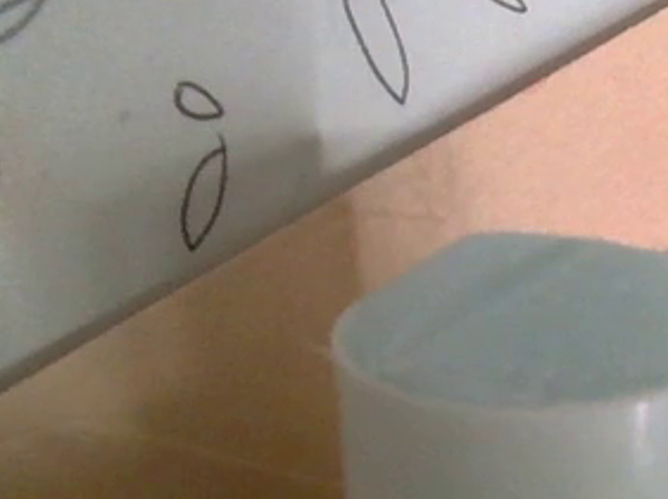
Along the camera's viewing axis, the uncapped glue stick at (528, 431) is 4.4 cm out.
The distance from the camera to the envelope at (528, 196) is 8.9 cm.
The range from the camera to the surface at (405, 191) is 8.1 cm.
